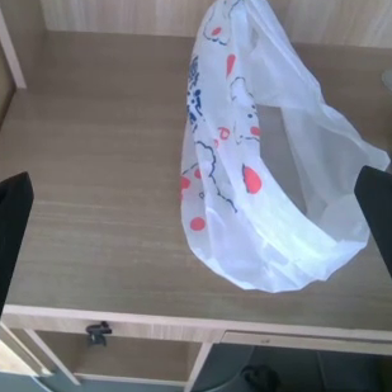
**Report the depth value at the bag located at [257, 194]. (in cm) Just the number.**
38.9

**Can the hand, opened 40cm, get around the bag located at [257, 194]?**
Yes.

